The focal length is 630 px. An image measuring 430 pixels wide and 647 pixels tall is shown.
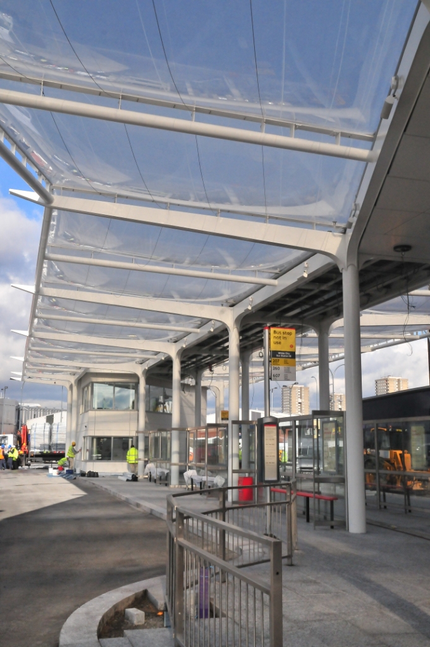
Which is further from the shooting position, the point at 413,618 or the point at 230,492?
the point at 230,492

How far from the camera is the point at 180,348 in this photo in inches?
1219

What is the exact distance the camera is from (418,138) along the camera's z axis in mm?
10219

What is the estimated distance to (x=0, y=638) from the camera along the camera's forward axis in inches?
240

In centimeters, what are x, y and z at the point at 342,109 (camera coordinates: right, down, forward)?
(211, -355, 1039)

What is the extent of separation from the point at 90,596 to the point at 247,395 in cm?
2368

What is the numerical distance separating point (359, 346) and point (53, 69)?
9139 millimetres

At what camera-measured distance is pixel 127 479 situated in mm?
35188

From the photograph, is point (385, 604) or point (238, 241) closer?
point (385, 604)

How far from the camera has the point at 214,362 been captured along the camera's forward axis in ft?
126

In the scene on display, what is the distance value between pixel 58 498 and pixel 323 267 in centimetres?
1329

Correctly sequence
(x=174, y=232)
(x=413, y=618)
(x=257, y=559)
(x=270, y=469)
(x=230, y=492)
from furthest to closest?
(x=230, y=492) → (x=174, y=232) → (x=270, y=469) → (x=257, y=559) → (x=413, y=618)

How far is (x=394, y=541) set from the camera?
12320mm

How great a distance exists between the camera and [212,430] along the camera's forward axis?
25.3m

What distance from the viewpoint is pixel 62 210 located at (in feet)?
48.6

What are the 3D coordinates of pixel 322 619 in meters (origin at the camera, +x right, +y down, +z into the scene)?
(1.09, 3.01, 6.35)

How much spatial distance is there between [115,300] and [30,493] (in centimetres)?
918

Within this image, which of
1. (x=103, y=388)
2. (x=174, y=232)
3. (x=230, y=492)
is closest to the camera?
(x=174, y=232)

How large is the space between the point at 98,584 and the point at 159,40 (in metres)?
7.73

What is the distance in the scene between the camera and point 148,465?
116 ft

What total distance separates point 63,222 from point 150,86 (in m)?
7.73

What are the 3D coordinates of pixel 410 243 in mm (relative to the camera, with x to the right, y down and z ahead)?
(4645, -1905, 14906)

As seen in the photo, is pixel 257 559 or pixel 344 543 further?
pixel 344 543
